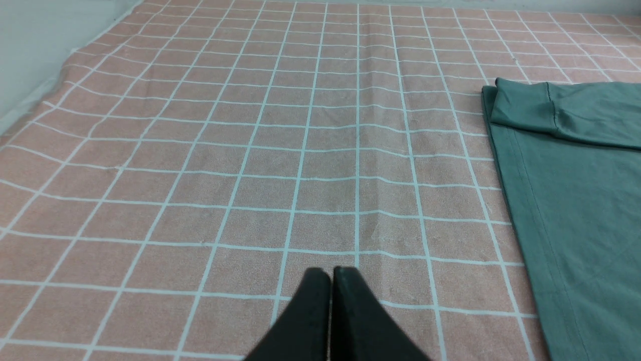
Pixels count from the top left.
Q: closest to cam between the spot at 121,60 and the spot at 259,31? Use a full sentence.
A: Comparing how far the spot at 121,60 and the spot at 259,31 are from the camera, the nearer is the spot at 121,60.
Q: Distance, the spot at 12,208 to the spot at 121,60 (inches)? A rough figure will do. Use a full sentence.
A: The distance separating the spot at 12,208 and the spot at 121,60 is roughly 10 inches.
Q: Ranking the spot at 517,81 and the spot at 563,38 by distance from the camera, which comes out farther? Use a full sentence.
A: Given the spot at 517,81 and the spot at 563,38, the farther one from the lens is the spot at 563,38.
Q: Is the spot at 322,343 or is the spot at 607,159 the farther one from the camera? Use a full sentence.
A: Given the spot at 322,343 and the spot at 607,159, the farther one from the lens is the spot at 607,159.
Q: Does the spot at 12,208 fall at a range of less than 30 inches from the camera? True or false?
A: True.
